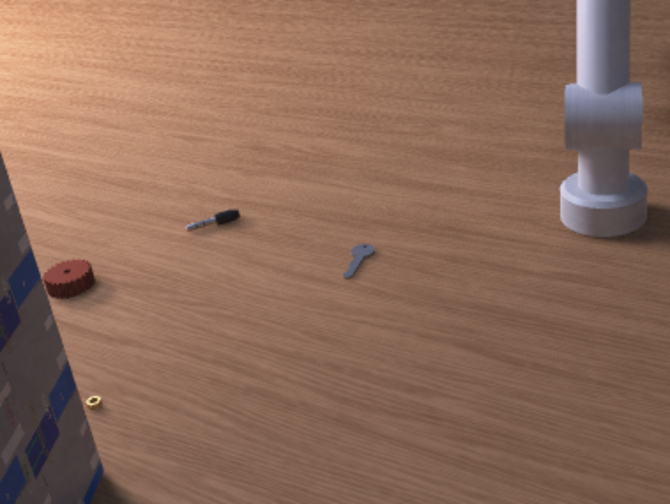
Q: Quick one: depth of the point at column 656, row 428? (Unit: cm)
A: 59.0cm
Q: Measure the straight-line distance from the point at column 46, row 312 to the gear located at column 69, row 278. (Unit: cm)
A: 27.6cm
Q: Could you estimate how far the point at column 511, row 142 is from the camera? (Unit: cm)
A: 98.1cm
Q: Can you tell how far the gear located at column 69, row 278 is from the camera? (Unit: cm)
A: 82.2cm
Q: Say whether the point at column 48, row 280 sits closer to the lens than the point at column 46, row 312 does.
A: no
Q: What's the camera depth reading for the point at column 538, row 161? (Unit: cm)
A: 93.3cm
